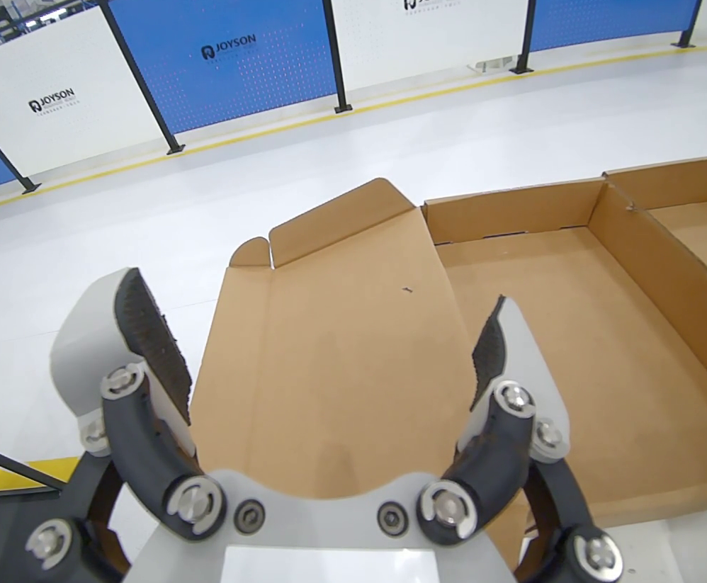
Q: Depth reading at the spot at pixel (119, 178)?
A: 2.43 meters
Q: Of the spot at pixel (440, 294) and the spot at pixel (331, 78), which has the smaller depth?
A: the spot at pixel (440, 294)
Q: what's the real distance the spot at pixel (440, 294) to the spot at pixel (119, 178)
A: 2.99 meters
Q: Say the depth of the spot at pixel (645, 408).
A: 0.29 meters
